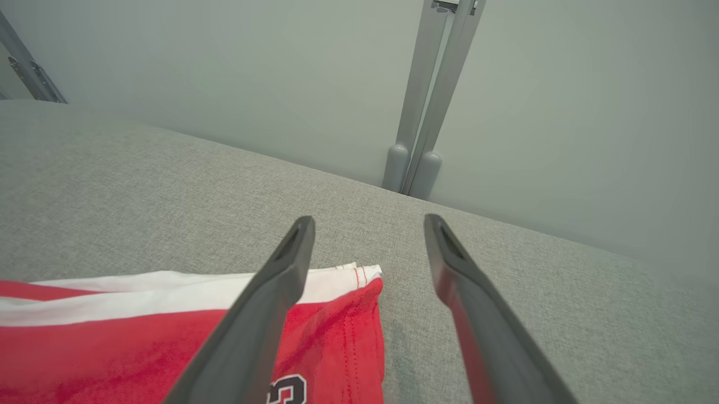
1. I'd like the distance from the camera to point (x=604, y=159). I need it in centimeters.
about 44.3 cm
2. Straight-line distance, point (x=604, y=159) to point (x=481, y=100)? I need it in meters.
about 0.226 m
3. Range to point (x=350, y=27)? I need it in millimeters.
about 421 mm
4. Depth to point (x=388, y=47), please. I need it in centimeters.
about 42.5 cm
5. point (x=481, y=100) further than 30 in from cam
no
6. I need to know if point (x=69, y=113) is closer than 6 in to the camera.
no
